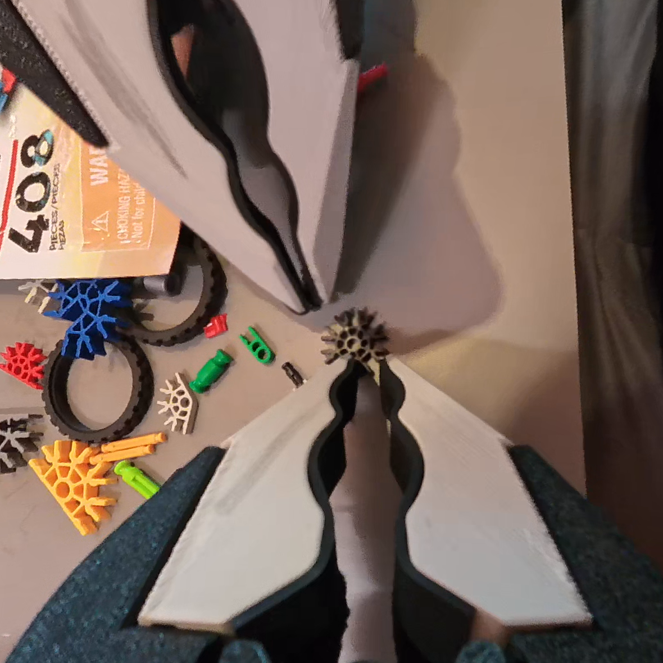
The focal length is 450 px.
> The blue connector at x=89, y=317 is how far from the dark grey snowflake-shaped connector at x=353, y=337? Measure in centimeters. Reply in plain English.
The direct distance between the dark grey snowflake-shaped connector at x=353, y=337 and the blue connector at x=89, y=317 works out to 9.9 centimetres.
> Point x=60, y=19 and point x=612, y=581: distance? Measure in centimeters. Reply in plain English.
The distance of point x=60, y=19 from point x=612, y=581 is about 14.3 centimetres.
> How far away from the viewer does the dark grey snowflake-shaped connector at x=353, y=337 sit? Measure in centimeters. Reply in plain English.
The camera is separated from the dark grey snowflake-shaped connector at x=353, y=337 by 15.6 centimetres.
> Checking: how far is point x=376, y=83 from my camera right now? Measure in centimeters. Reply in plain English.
The depth at point x=376, y=83 is 17.7 centimetres.
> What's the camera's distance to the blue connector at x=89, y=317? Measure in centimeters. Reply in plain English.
Looking through the camera, the blue connector at x=89, y=317 is about 17.9 centimetres away.
